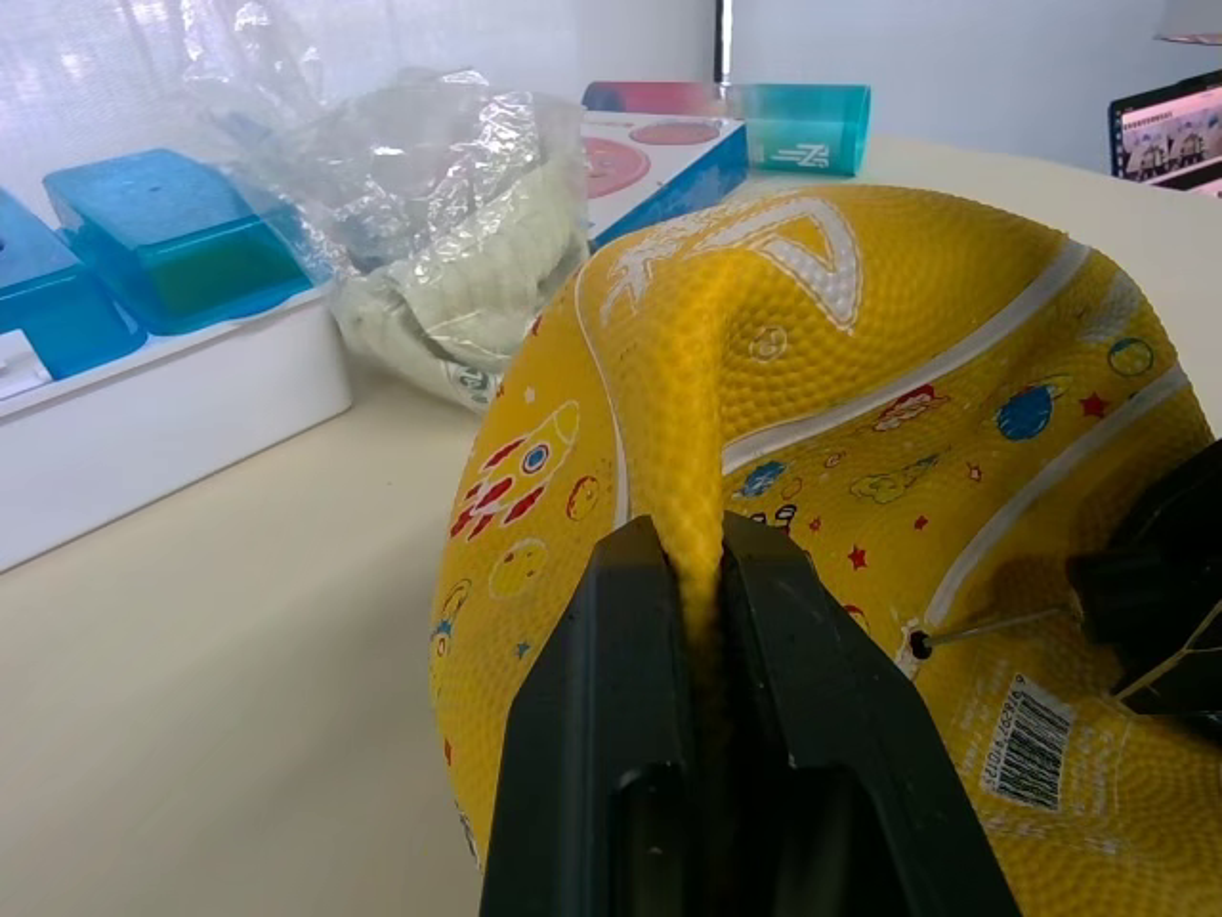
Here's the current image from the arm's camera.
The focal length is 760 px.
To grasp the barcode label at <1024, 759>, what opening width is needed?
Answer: 14 millimetres
